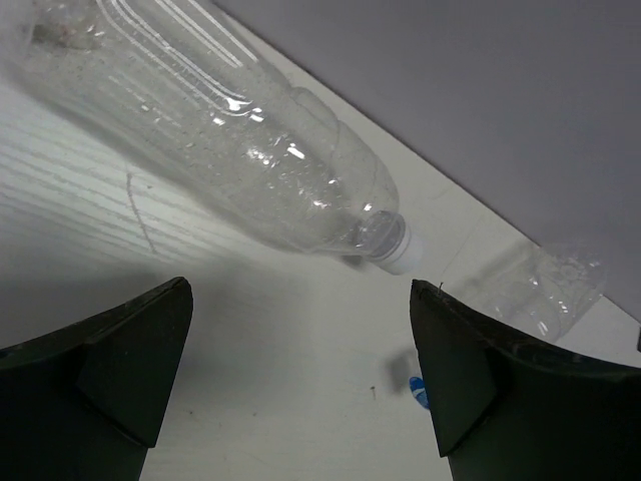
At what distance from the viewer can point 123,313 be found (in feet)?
0.345

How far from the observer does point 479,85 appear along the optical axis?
7.82 inches

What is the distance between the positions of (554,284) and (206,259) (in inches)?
14.20

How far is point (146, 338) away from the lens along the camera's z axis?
0.364ft

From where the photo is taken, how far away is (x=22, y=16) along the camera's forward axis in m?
0.158

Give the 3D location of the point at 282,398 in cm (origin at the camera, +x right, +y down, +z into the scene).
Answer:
(-1.8, 9.1, 23.3)

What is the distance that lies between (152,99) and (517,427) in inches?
7.44

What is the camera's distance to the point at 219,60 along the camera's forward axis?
198 millimetres

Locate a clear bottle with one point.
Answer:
(231,150)

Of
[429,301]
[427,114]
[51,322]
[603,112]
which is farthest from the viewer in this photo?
[427,114]

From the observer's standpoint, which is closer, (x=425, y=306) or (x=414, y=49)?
(x=425, y=306)

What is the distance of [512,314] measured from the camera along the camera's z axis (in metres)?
0.361

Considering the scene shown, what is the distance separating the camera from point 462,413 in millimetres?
95

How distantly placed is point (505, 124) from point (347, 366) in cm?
17.6

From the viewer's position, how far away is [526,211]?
320 millimetres

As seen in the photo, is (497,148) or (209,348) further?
(497,148)

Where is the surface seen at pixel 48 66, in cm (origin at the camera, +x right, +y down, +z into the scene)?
(-11.1, -7.5, 16.3)

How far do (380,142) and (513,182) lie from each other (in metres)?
0.103
